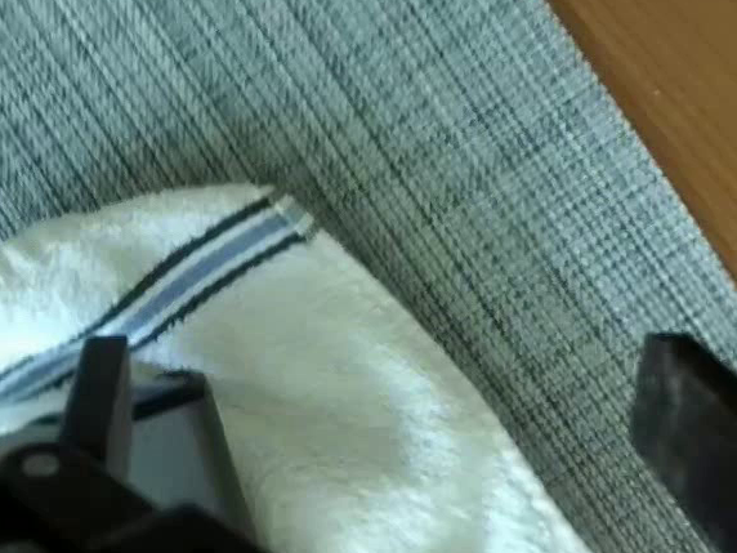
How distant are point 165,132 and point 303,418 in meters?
0.10

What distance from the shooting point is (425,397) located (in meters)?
0.27

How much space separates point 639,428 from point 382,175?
0.14 m

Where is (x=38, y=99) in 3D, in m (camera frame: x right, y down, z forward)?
(-0.100, -0.054, 0.275)

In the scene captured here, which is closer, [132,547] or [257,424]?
[132,547]

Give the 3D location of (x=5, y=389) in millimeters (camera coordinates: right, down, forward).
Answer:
(-102, 32, 256)

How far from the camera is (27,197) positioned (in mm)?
275

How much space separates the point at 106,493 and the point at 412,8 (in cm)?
21.6

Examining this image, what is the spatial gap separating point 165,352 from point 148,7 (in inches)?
4.16

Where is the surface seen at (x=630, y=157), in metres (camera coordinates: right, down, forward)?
(0.076, -0.036, 0.298)

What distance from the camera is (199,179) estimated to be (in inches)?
11.08

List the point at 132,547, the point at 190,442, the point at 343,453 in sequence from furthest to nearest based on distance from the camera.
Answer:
the point at 343,453
the point at 190,442
the point at 132,547

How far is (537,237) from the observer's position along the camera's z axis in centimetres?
29.5

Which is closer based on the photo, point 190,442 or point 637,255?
point 190,442

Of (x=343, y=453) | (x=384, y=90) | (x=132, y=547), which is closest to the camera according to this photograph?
(x=132, y=547)

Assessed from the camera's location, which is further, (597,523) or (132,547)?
(597,523)

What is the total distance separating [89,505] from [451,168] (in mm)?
205

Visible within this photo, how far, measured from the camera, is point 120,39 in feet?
0.91

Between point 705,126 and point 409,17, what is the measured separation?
0.09m

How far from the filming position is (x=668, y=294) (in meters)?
0.30

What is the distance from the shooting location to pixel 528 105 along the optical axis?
0.963 feet

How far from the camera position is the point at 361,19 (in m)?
0.29

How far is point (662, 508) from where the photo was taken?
0.30 meters
